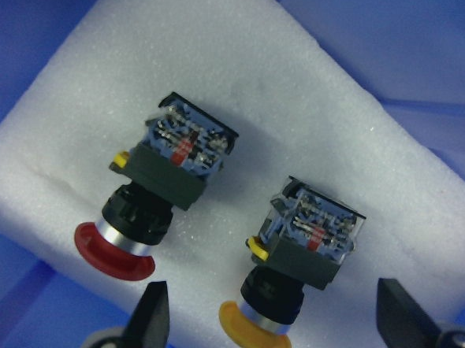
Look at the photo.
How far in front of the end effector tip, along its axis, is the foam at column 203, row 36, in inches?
Roughly 1.0 inches ahead of the tips.
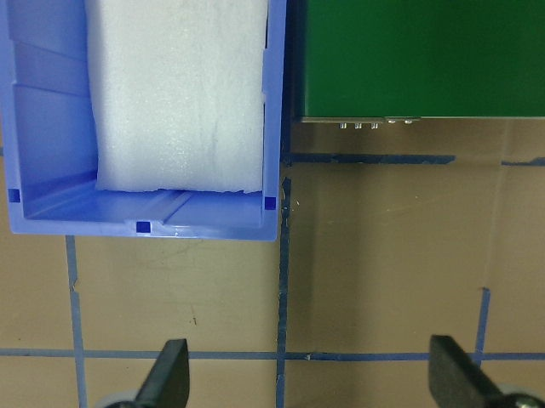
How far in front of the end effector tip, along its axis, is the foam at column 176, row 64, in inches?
Roughly 9.3 inches ahead of the tips.
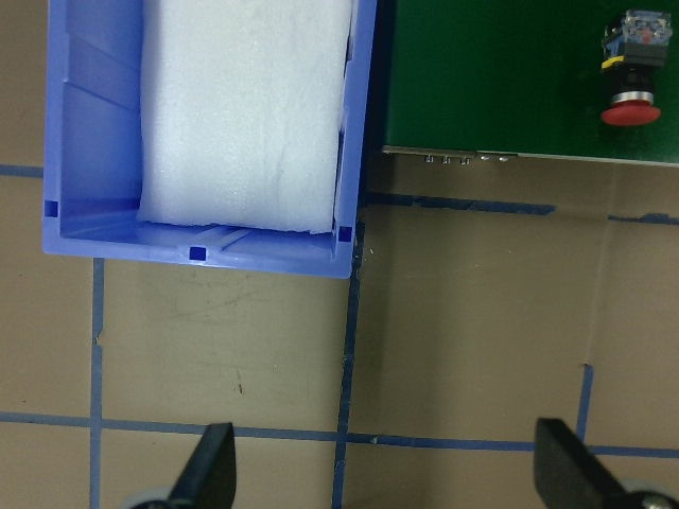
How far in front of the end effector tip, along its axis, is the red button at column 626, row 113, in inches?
Roughly 9.0 inches ahead of the tips.
